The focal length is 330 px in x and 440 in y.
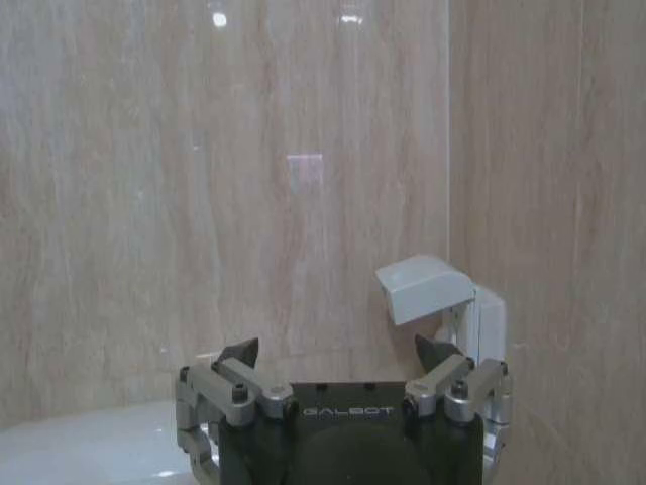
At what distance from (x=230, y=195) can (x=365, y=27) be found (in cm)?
26.1

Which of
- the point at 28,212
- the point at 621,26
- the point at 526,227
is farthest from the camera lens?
the point at 28,212

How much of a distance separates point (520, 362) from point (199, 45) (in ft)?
1.683

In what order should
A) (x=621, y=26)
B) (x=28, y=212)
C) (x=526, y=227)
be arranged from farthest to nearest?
(x=28, y=212)
(x=526, y=227)
(x=621, y=26)

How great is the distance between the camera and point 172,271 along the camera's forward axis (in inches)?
18.54

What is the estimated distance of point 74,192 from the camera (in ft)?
1.473

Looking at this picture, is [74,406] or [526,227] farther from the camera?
[74,406]

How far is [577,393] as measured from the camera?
31.0 cm

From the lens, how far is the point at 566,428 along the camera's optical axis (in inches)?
12.78

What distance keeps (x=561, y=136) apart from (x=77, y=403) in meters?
0.677

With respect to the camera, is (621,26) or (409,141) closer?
(621,26)

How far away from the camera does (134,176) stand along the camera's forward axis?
45.2cm

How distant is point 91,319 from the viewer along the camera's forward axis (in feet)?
1.537

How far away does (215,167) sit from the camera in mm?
457

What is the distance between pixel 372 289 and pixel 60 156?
1.530 ft

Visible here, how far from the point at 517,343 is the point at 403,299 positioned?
0.479 ft

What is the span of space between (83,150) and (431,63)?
0.499 meters

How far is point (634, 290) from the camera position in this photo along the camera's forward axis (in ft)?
0.832

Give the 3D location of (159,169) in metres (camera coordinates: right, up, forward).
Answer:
(-0.232, 0.082, 0.453)

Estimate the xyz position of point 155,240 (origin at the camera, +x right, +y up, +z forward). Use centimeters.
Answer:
(-24.4, 0.7, 46.5)

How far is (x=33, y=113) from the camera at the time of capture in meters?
0.432

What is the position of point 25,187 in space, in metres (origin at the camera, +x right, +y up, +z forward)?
(-0.416, 0.062, 0.444)

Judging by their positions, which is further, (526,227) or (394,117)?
(394,117)
